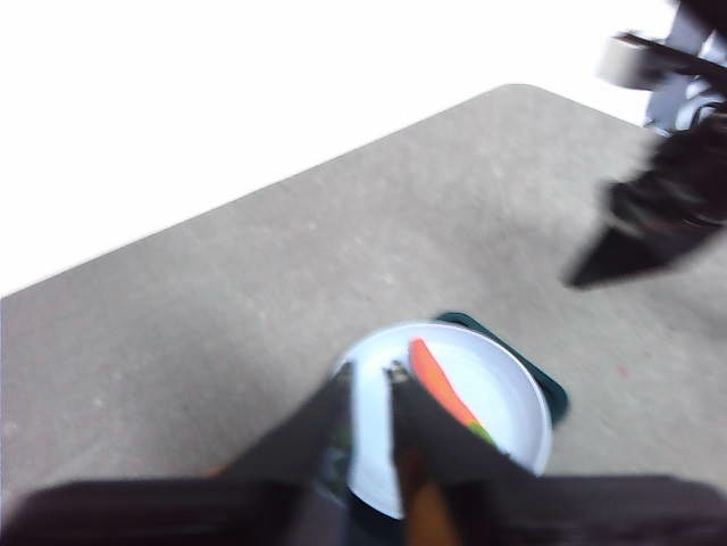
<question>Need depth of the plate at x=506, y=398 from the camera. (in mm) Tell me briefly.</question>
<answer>Approximately 492mm.</answer>
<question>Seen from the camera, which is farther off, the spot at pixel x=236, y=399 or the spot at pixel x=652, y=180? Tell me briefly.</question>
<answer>Looks like the spot at pixel x=236, y=399.</answer>
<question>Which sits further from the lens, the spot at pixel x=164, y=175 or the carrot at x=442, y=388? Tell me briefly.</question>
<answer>It would be the spot at pixel x=164, y=175.</answer>
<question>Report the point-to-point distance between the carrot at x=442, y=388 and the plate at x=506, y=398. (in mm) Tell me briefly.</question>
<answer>Around 65mm, point to point.</answer>
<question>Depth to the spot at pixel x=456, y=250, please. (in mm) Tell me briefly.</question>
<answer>Maybe 663mm.</answer>
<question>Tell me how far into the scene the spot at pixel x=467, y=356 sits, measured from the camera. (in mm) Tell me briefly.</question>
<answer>The camera is 519mm from the spot at pixel x=467, y=356.</answer>
